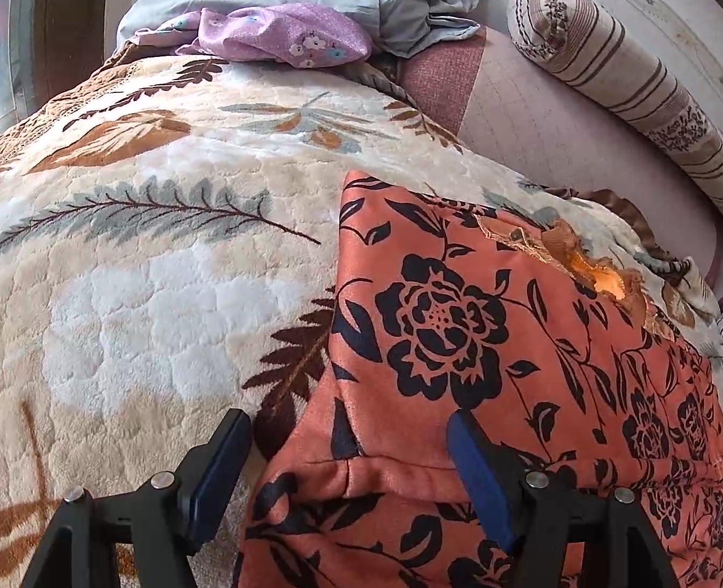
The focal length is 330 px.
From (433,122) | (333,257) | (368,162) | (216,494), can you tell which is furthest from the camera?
(433,122)

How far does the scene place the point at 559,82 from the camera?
0.342 m

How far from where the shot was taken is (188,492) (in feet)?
0.205

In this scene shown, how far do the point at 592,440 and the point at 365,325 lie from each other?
0.422 ft

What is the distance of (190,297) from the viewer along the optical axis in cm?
13.6

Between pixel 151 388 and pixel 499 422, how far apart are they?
13.9 cm

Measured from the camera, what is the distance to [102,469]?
77mm

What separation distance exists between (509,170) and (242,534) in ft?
1.480

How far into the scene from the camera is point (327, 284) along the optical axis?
0.165 meters

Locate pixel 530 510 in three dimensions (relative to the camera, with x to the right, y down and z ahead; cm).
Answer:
(4.2, 5.1, 6.0)

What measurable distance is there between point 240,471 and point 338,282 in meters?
0.087

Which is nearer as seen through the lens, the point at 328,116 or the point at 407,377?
the point at 407,377

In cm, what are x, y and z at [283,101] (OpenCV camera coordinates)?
(-8.1, -21.2, 30.9)

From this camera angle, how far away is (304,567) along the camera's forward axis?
0.237 ft

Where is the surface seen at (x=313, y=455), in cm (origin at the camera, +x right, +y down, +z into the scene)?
(-1.5, 5.1, 9.5)

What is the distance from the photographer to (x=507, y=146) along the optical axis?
0.402 meters

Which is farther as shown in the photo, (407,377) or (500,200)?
(500,200)

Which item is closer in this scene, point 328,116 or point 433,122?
point 328,116

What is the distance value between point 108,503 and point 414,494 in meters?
0.096

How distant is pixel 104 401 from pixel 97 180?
17.6cm

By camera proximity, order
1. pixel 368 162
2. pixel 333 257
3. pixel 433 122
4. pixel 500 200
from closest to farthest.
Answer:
pixel 333 257 → pixel 368 162 → pixel 500 200 → pixel 433 122

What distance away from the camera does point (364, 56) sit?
333 mm

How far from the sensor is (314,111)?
1.019 ft
